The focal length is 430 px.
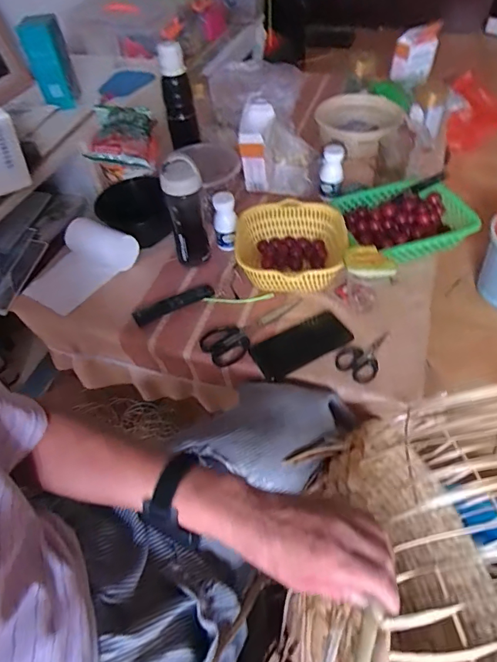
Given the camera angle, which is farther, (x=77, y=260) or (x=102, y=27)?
(x=102, y=27)

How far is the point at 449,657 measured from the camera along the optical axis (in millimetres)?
358

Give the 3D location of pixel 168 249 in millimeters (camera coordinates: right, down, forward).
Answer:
(-161, -166, 863)

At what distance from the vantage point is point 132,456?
1.392ft

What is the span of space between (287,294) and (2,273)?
61.5 centimetres

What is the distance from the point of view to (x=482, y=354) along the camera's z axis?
113.9 cm

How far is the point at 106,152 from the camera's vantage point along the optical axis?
2.650ft

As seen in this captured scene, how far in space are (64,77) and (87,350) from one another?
0.698 meters

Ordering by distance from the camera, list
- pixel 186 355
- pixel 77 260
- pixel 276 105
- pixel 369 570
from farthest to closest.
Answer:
pixel 276 105 → pixel 77 260 → pixel 186 355 → pixel 369 570

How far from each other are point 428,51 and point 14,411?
1.311 metres

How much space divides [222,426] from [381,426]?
306mm

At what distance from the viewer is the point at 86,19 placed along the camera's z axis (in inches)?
49.08

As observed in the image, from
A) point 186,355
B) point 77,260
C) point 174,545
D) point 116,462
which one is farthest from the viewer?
point 77,260

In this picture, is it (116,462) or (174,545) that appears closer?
(116,462)

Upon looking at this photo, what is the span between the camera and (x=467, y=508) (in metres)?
0.801

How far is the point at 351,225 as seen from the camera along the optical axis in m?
0.812

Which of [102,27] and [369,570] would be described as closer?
[369,570]

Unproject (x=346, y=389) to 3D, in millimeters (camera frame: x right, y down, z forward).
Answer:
(149, 90, 649)

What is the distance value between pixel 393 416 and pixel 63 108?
1046 mm

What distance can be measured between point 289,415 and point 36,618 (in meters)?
0.348

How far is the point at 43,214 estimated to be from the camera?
1.024 metres

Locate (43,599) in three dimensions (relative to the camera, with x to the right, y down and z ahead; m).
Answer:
(-0.159, 0.209, 0.332)

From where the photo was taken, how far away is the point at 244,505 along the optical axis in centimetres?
40.2
